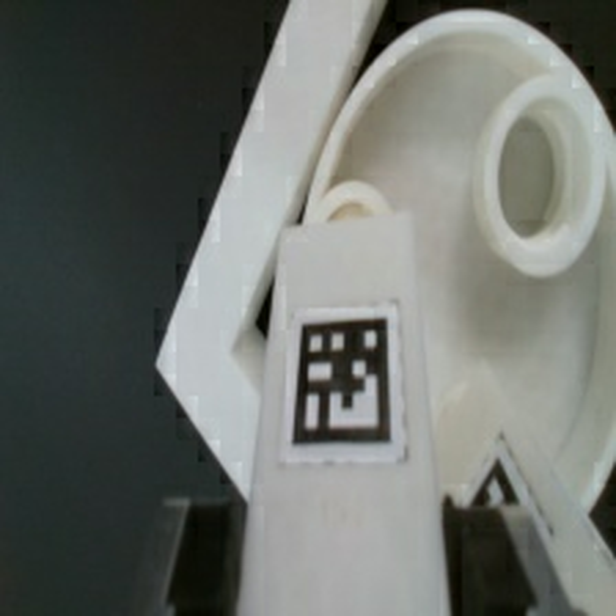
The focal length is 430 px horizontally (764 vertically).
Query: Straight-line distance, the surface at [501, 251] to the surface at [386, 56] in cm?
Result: roughly 4.8 centimeters
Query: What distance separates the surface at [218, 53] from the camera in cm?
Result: roughly 16.7 centimeters
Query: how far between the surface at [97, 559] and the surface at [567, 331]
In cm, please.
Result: roughly 19.9 centimeters
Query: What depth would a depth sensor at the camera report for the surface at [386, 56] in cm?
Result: roughly 12.8 centimeters
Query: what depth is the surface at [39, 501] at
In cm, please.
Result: roughly 20.0 centimeters
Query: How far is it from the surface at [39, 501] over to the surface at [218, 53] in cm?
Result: roughly 14.2 centimeters
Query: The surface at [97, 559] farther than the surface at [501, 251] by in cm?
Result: roughly 6.7 centimeters
